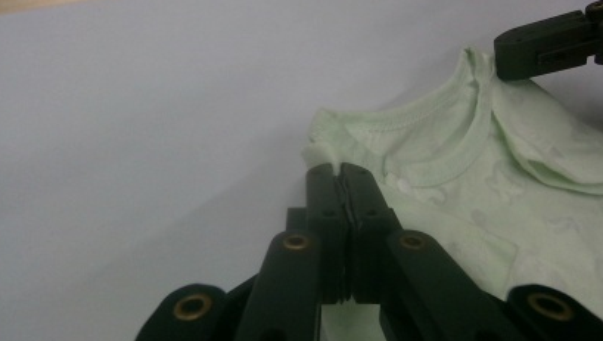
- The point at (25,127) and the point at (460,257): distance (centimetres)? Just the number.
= 17.8
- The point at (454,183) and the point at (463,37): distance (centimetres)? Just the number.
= 14.7
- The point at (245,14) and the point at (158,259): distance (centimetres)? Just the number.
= 15.9
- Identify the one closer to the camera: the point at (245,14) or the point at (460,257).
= point at (460,257)
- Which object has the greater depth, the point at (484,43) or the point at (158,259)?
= point at (484,43)
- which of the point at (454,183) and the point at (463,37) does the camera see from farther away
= point at (463,37)
